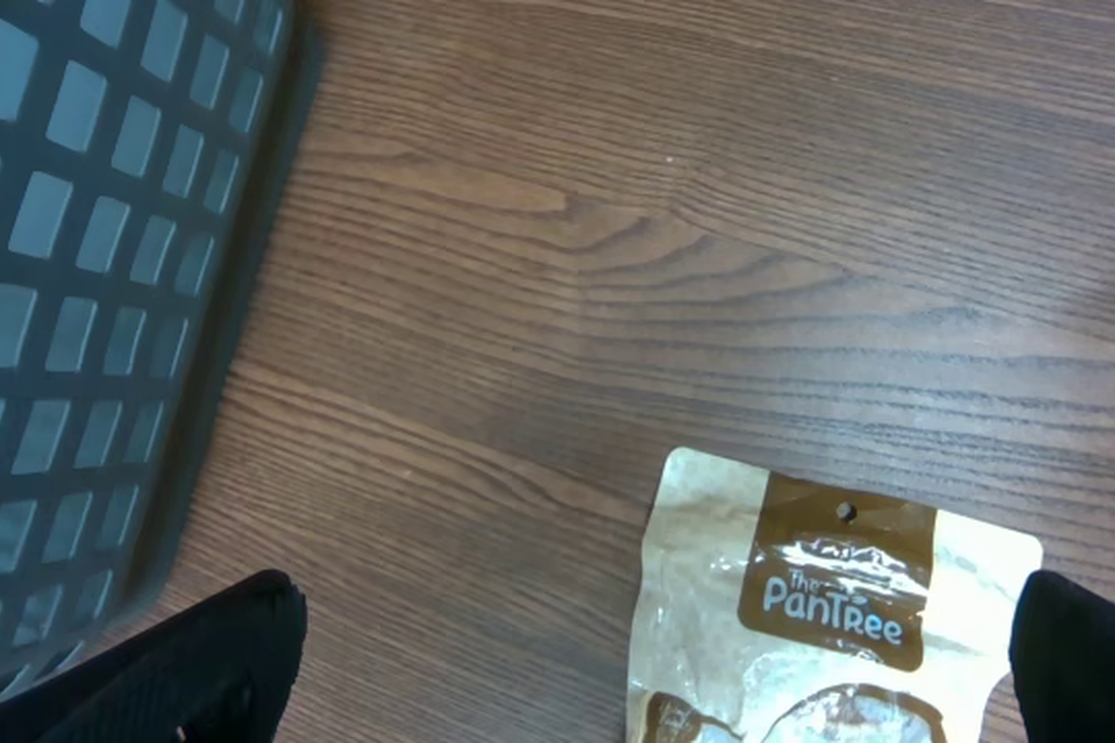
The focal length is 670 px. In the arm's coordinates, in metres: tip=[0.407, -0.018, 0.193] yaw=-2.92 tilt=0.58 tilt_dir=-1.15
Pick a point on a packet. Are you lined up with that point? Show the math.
Packet: at (824, 609)
Where the gripper would land: (702, 504)
Offset right in the picture ≈ 0.050 m
Offset up in the picture ≈ -0.039 m
Picture right, in the arm's axes = (cos(yaw), sin(yaw)) = (cos(-2.92), sin(-2.92)) = (-0.976, -0.220)
Picture up, in the arm's axes = (-sin(yaw), cos(yaw)) = (0.220, -0.976)
Move = offset right · picture right + offset up · picture up = 0.050 · (-0.976, -0.220) + (-0.039) · (0.220, -0.976) = (-0.057, 0.027) m
New position = tip + move = (0.407, -0.018) + (-0.057, 0.027) = (0.350, 0.009) m
Length of the move = √((-0.057)² + 0.027²) = 0.063 m
Lined up (within 0.02 m)? 0.063 ≥ 0.02, so no
